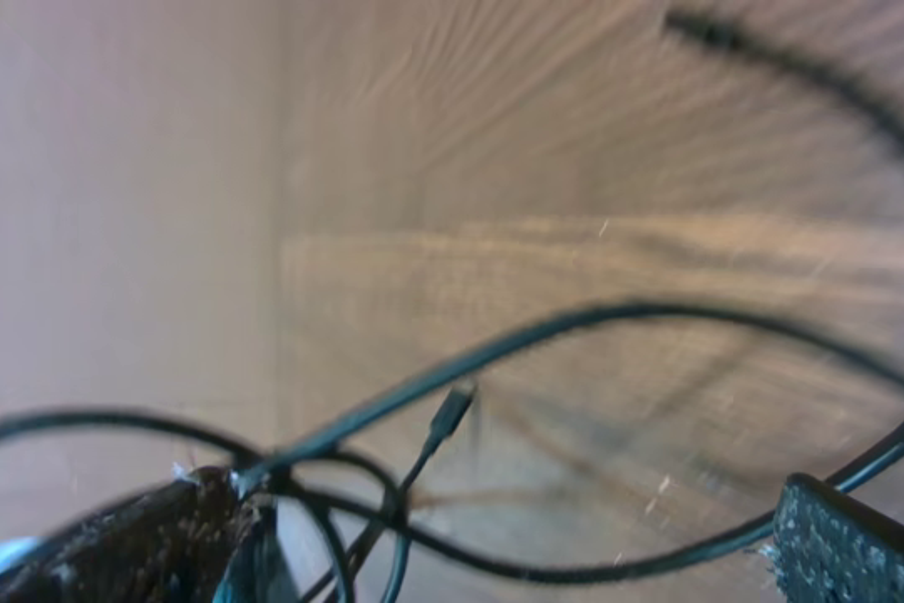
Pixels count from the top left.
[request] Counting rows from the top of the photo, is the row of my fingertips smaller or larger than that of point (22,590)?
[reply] smaller
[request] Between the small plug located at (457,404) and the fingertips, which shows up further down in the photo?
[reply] the fingertips
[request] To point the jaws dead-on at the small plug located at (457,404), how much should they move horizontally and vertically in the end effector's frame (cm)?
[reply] 3.1 to the left and 10.1 down
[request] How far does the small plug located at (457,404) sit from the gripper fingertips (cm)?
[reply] 20.0
